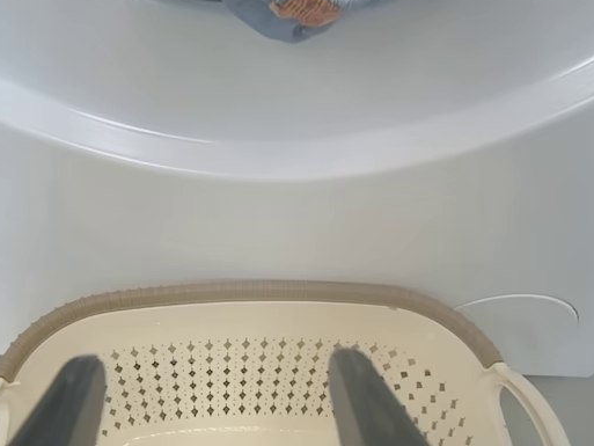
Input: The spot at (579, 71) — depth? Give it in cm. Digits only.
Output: 26.4
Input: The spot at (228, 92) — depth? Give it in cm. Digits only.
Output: 26.9
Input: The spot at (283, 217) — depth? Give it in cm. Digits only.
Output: 31.1
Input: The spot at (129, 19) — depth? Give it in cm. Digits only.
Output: 23.9
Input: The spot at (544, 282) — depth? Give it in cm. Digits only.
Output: 36.8
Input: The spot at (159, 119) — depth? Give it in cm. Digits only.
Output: 27.5
